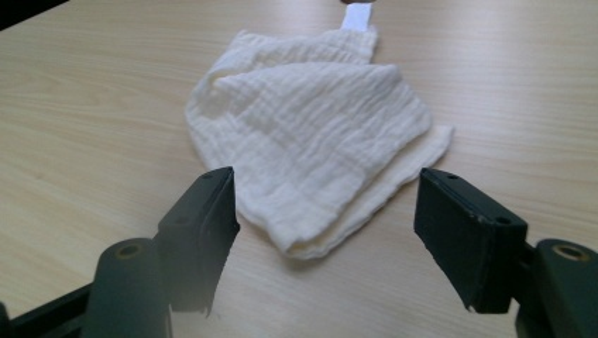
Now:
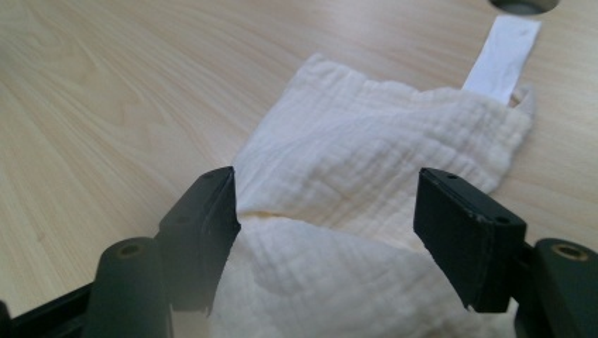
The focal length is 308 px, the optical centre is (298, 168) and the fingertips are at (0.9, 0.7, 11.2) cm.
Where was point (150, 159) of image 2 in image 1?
[130, 113]
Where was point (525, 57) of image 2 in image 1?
[368, 17]
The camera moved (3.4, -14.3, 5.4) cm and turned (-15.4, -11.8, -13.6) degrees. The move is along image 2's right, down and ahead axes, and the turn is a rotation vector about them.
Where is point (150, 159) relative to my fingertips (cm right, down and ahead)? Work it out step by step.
Match in image 1: (130, 113)
Lens distortion: small
Corrected for the turn = (130, 113) rotated by (15.4, 11.8, 13.6) degrees = (219, -3)
Parallax in y = -3 − 159 = -162 px
Pixels from centre = -3 − 168 = -171 px
Depth = (focal length × move down − pixels from centre × move ahead) ÷ parallax = (308 × (-14.3) − (-171) × 5.4) ÷ (-162) = (-4404.4 − (-923.4)) ÷ (-162) = -3481 ÷ (-162) = 21.5 cm
Right of the camera = (x − centre x) × depth ÷ focal length = (150 − 298) × 21.5 ÷ 308 = -10.3 cm
Down from the camera = (y − centre y) × depth ÷ focal length = (159 − 168) × 21.5 ÷ 308 = -0.6 cm
Offset = (right, down, depth) − fingertips = (-10.3, -0.6, 21.5) − (0.9, 0.7, 11.2) = (-11.2, -1.3, 10.3) cm
Would closing now pinch that exact spot? no
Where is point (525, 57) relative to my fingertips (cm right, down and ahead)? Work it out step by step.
Match in image 1: (368, 17)
Lens distortion: small
Corrected for the turn = (368, 17) rotated by (15.4, 11.8, 13.6) degrees = (518, -89)
Parallax in y = -89 − 57 = -146 px
Pixels from centre = -89 − 168 = -257 px
Depth = (focal length × move down − pixels from centre × move ahead) ÷ parallax = (308 × (-14.3) − (-257) × 5.4) ÷ (-146) = (-4404.4 − (-1387.8)) ÷ (-146) = -3016.6 ÷ (-146) = 20.7 cm
Right of the camera ≈ 15.5 cm
Down from the camera ≈ -7.6 cm
Offset = (right, down, depth) − fingertips = (15.5, -7.6, 20.7) − (0.9, 0.7, 11.2) = (14.6, -8.3, 9.5) cm
Would closing now pinch that exact spot? no
